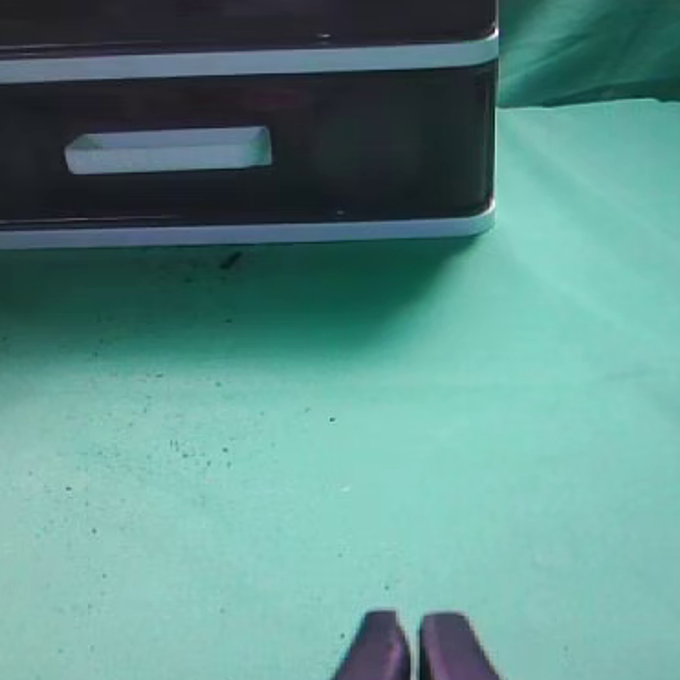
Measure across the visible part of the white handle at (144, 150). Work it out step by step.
Physical size ~ 10.4 cm
Edges: (66, 154), (270, 146)
Apparent size = sqrt((270 - 66)**2 + (154 - 146)**2) = 204 px
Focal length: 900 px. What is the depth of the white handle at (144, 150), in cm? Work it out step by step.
Distance = focal length * physical size / apparent size = 900 * 10.4 / 204 = 45.9 cm
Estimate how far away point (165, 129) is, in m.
0.468
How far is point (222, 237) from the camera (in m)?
0.499
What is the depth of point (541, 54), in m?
0.603
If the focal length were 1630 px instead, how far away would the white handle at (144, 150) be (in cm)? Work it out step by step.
Distance = focal length * physical size / apparent size = 1630 * 10.4 / 204 = 83.1 cm
